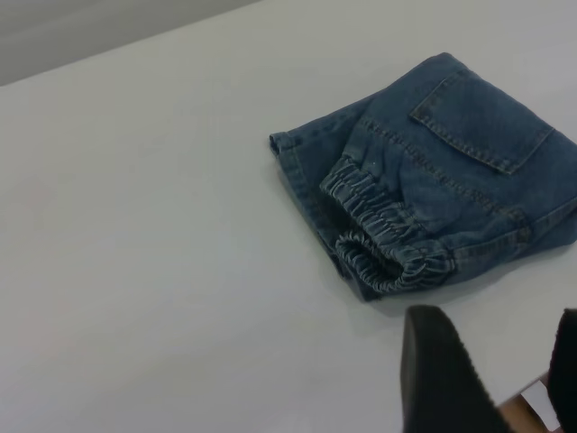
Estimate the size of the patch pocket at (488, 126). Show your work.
Actual size ≈ 12.2 cm
Opposite edges: (434, 90), (531, 155)
Size in the image = √((531 − 434)² + (155 − 90)²) = 117 px
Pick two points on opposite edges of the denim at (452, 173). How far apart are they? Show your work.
Actual size ≈ 25.3 cm
Opposite edges: (320, 237), (550, 126)
Size in the image = √((550 − 320)² + (237 − 126)²) = 255 px
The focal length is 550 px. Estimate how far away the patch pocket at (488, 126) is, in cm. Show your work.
Distance from the camera = focal length × actual size ÷ size in the image = 550 × 12.2 ÷ 117 = 57.4 cm
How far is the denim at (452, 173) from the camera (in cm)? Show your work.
Distance from the camera = focal length × actual size ÷ size in the image = 550 × 25.3 ÷ 255 = 54.6 cm
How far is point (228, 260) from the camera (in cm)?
50.5
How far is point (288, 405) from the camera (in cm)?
43.0
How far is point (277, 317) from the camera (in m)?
0.474
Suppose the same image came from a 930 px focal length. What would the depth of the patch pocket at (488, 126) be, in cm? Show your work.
Distance from the camera = focal length × actual size ÷ size in the image = 930 × 12.2 ÷ 117 = 97.0 cm
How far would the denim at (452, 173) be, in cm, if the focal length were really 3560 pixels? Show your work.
Distance from the camera = focal length × actual size ÷ size in the image = 3560 × 25.3 ÷ 255 = 353.2 cm
